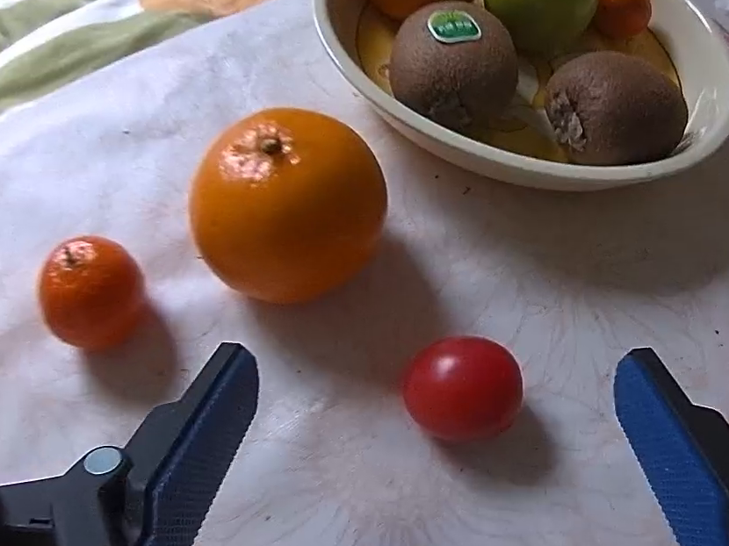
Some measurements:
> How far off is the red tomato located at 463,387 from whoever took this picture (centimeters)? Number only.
13.7
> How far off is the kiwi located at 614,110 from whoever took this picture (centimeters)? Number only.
17.9
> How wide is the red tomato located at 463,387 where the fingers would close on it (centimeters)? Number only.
3.3
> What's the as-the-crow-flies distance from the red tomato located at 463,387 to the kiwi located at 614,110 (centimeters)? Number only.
10.7
